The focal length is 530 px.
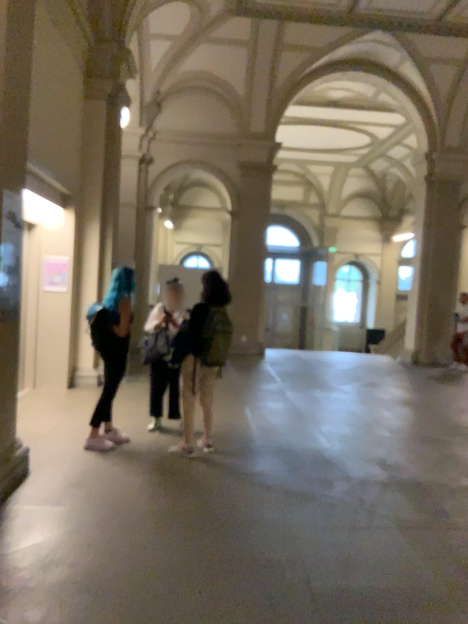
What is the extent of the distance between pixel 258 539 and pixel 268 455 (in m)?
1.54

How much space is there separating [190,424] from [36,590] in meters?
2.39

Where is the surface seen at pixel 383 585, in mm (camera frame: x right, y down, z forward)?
(780, 1452, 2791)

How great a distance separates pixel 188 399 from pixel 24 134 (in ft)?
8.40

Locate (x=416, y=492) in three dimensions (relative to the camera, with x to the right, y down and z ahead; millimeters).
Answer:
(1406, 1409, 4086)

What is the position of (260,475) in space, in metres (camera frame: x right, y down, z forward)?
(0.21, 1.34, 4.30)

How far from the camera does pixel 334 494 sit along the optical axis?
3975mm

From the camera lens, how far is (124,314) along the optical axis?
186 inches

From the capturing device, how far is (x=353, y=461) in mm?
4734

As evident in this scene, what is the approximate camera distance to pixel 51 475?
4.00 meters

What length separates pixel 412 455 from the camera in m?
4.93

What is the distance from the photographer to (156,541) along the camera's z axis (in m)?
3.12

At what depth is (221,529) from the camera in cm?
333

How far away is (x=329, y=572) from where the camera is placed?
2883 millimetres

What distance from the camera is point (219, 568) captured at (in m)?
2.87

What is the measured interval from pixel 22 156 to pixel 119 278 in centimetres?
146

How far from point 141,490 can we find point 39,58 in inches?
155
